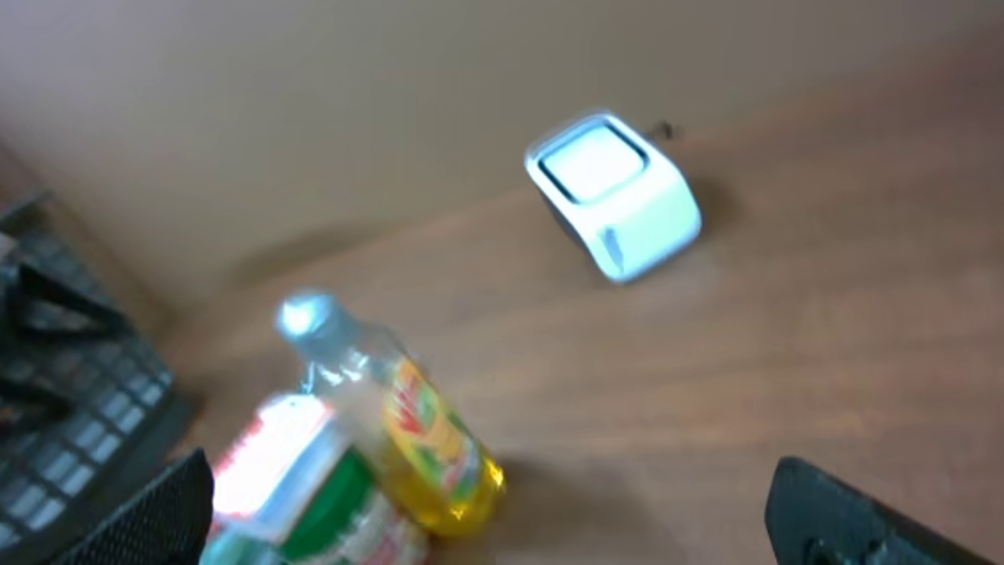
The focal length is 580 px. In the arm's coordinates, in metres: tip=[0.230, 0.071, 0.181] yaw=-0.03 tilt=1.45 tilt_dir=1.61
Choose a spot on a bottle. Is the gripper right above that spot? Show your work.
Bottle: pixel (438, 475)
Where the gripper would land: below the image
Gap right in the image ≈ -0.109 m
Gap up in the image ≈ 0.143 m
Image right, in the arm's axes = (cos(yaw), sin(yaw)) = (cos(-0.03), sin(-0.03)) = (1.000, -0.030)
Image up, in the arm's axes = (-sin(yaw), cos(yaw)) = (0.030, 1.000)
Move = gap right · image right + gap up · image up = -0.109 · (1.000, -0.030) + 0.143 · (0.030, 1.000) = (-0.105, 0.146) m
New position = tip + move = (0.230, 0.071) + (-0.105, 0.146) = (0.125, 0.217) m
Distance to move = √((-0.105)² + 0.146²) = 0.180 m
Lined up (within 0.02 m)? 0.180 ≥ 0.02, so no
